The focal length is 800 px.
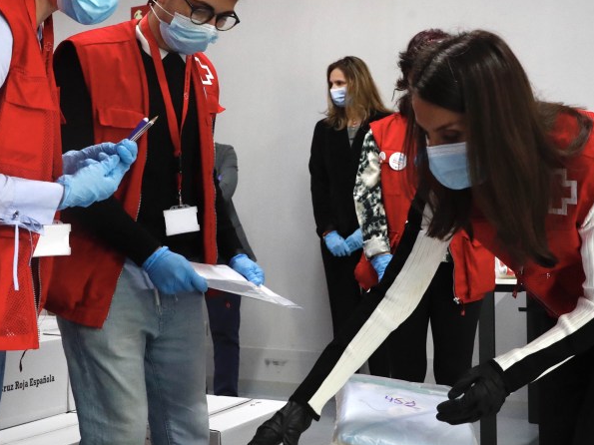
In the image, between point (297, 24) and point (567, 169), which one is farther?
point (297, 24)

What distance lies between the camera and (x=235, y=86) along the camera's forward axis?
4.54 metres

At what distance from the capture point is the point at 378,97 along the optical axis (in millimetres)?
3492

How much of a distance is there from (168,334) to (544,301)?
2.34 ft

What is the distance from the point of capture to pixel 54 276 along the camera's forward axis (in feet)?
4.75

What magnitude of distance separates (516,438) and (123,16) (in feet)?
10.7

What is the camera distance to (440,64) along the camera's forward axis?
1.27 m

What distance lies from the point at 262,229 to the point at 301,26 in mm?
1137

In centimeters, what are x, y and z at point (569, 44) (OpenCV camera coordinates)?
(127, -83, 375)

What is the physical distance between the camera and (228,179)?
3.79 meters

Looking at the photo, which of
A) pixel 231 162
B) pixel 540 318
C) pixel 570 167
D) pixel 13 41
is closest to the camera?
pixel 13 41

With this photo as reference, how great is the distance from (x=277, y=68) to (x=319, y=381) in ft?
10.5

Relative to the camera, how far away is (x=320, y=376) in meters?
1.40

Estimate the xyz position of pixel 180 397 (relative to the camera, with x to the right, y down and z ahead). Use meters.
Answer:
(-0.22, 0.34, 1.54)

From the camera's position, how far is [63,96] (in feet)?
4.78

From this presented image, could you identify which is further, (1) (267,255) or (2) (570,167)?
(1) (267,255)

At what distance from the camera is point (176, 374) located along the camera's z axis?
60.3 inches

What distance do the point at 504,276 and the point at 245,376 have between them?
1850mm

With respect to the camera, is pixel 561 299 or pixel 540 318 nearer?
pixel 561 299

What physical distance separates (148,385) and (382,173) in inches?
52.5

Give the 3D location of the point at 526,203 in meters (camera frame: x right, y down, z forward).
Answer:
(0.36, -0.03, 1.27)

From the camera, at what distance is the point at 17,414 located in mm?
2219

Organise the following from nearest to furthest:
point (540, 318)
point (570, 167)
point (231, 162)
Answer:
point (570, 167) → point (540, 318) → point (231, 162)
